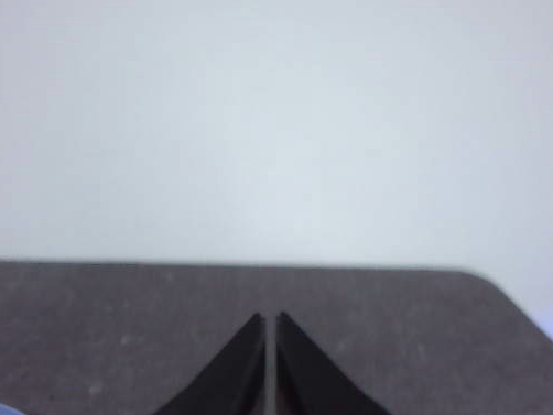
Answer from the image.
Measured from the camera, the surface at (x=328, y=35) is 672 mm away.
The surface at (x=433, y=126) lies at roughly 726 mm from the camera.
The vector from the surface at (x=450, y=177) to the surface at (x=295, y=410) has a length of 724 mm.
